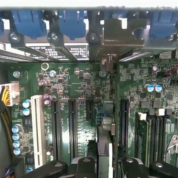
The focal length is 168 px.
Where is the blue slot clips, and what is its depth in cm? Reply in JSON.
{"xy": [29, 21], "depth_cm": 7.2}
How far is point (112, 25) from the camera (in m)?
0.085
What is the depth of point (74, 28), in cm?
7.6
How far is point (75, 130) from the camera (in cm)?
20.4
